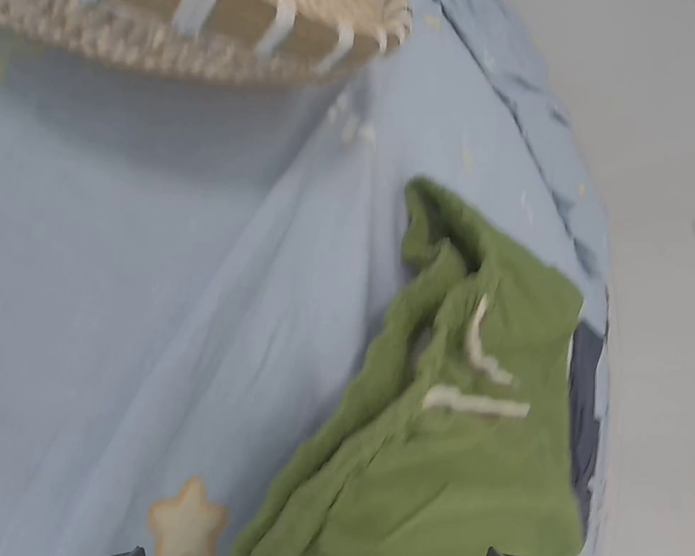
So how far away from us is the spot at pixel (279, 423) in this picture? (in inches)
Looks like 6.1 in.
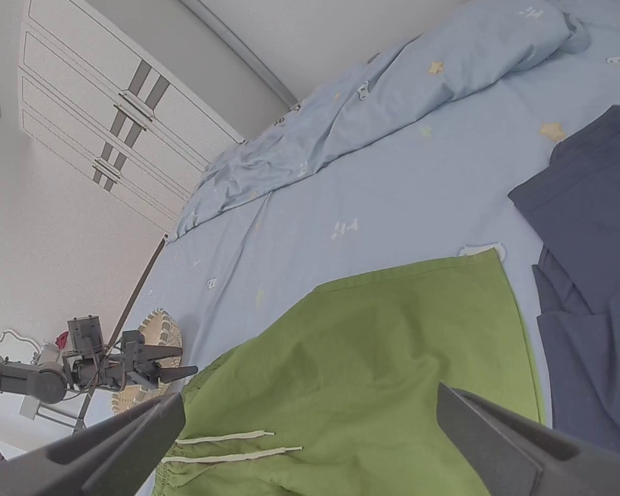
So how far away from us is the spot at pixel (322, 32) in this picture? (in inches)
Looks like 49.1 in.
